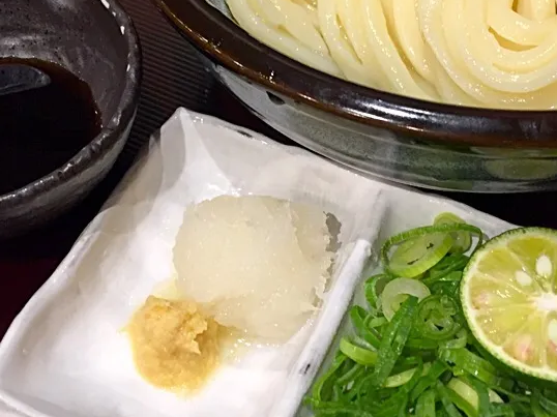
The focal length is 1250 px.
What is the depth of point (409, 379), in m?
0.26
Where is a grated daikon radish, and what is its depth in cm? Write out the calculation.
Position in the image: (255, 262)
Opposite edges: (178, 239), (325, 285)
Size in the image = √((325 − 178)² + (285 − 239)²) = 154 px
True size ≈ 3.4 cm
Distance from the camera = focal length × true size ÷ size in the image = 1250 × 3.4 ÷ 154 = 27.6 cm
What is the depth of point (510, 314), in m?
0.26
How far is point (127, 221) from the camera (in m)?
0.28
